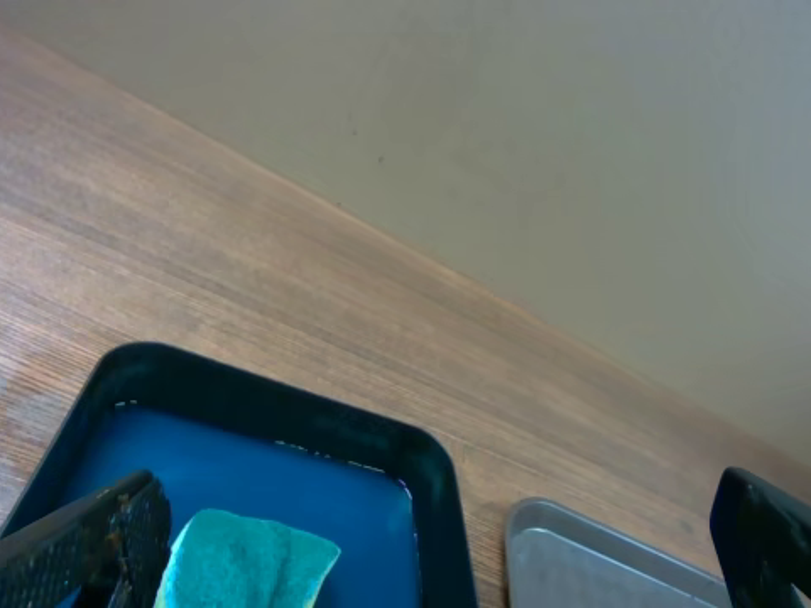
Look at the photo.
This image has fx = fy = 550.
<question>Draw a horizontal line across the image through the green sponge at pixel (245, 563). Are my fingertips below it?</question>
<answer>No.</answer>
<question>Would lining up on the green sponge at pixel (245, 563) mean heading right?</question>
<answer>No.</answer>
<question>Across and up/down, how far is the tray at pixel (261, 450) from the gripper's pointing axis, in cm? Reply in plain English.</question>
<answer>Aligning the claw with the tray at pixel (261, 450) in the gripper's frame takes 9.6 centimetres to the left and 12.6 centimetres down.</answer>
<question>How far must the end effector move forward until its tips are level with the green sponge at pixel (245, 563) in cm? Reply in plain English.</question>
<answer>Approximately 7.7 centimetres.</answer>
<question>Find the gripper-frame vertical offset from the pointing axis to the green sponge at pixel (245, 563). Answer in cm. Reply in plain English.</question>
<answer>The green sponge at pixel (245, 563) is 11.3 centimetres down.</answer>
